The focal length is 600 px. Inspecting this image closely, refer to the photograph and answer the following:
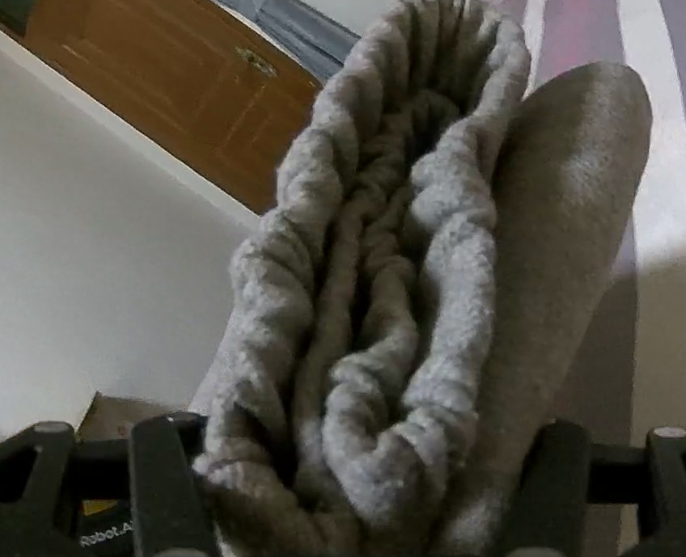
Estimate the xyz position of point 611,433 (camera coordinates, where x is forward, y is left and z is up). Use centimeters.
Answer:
(29.7, -14.4, -8.5)

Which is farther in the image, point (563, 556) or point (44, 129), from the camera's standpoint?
point (44, 129)

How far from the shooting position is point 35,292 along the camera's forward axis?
85.11 inches

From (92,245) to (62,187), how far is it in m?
0.30

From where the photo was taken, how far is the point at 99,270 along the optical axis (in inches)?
92.35

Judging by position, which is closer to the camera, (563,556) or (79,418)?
(563,556)

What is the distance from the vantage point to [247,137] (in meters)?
2.47

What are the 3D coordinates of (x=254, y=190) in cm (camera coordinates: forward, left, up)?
(270.5, 40.3, 39.7)

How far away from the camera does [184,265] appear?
2.59m

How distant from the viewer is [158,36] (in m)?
2.20

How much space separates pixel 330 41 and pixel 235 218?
1.13 metres

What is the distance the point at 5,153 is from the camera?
7.530ft

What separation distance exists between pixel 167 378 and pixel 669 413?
7.444ft

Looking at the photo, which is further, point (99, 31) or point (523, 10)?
point (99, 31)

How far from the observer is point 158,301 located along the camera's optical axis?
2447mm

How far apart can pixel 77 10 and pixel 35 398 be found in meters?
1.57

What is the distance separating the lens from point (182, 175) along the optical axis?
107.49 inches

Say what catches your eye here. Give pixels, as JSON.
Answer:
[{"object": "gathered elastic waistband", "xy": [392, 227]}]
